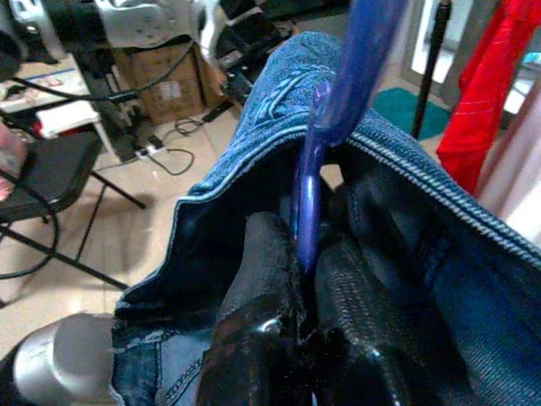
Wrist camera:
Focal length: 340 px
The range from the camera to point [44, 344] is 28.8 centimeters.
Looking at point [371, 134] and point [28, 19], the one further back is point [28, 19].
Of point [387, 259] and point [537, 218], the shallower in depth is point [387, 259].
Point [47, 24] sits 26.6 centimeters from the camera.
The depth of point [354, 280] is 6.5 centimeters.
